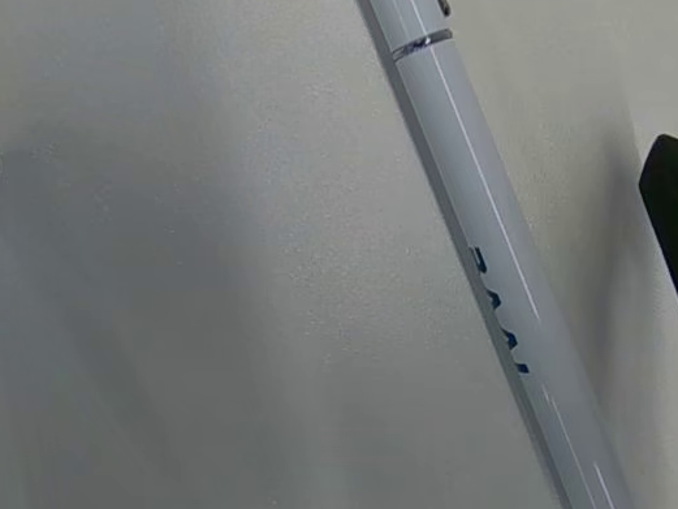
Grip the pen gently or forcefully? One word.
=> Gently
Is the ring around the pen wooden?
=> No, the ring around the pen looks like shiny metal.
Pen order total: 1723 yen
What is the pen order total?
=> 1723 yen
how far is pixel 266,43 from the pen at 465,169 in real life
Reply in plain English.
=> Around 3.7 cm.
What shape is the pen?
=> Long, thin cylinder
